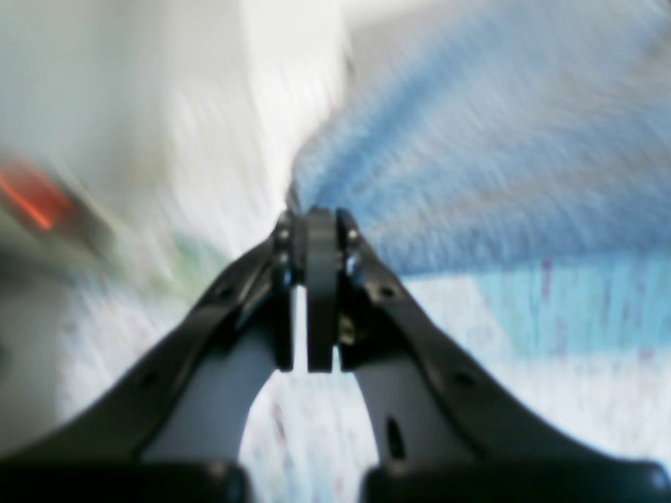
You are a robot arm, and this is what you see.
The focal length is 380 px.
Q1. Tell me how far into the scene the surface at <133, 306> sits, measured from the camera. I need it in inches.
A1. Estimated at 16.5in.

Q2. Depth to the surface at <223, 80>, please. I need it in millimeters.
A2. Depth: 503mm.

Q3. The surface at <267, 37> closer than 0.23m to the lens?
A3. no

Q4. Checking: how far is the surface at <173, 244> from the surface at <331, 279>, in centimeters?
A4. Straight line: 39.0cm.

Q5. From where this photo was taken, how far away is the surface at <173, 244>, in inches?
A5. That's 17.3in.

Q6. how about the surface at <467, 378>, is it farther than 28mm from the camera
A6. yes

